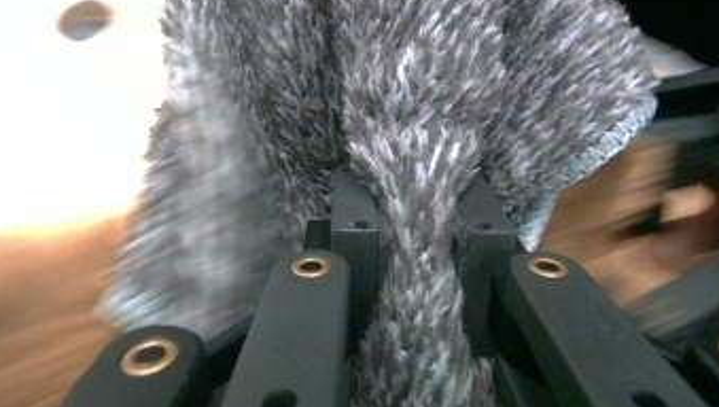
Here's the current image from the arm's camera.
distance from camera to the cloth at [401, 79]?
0.087 m
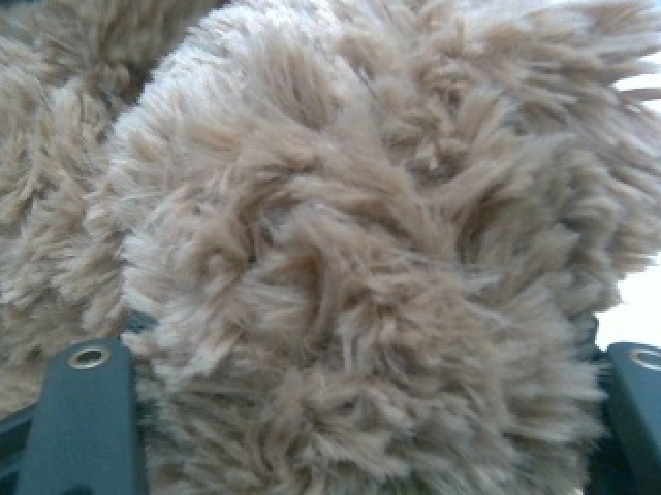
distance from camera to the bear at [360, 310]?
0.065 m
